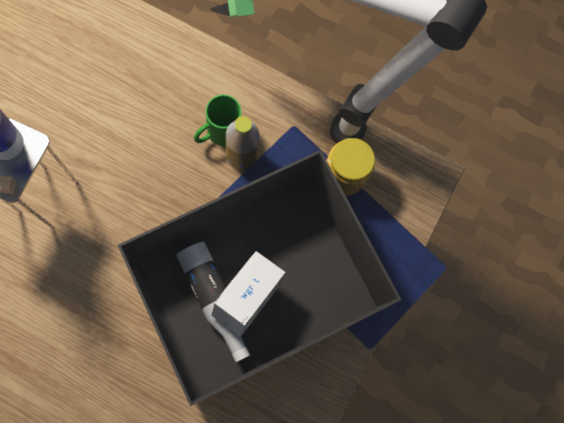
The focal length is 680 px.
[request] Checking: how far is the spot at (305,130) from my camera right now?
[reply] I'd say 1.42 m.
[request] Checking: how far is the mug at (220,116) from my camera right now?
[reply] I'd say 1.41 m.
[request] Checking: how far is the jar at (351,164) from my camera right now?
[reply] I'd say 1.29 m.
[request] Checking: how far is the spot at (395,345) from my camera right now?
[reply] I'd say 2.12 m.
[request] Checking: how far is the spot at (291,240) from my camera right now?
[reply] I'd say 1.36 m.
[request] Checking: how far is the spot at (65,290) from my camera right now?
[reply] I'd say 1.31 m.
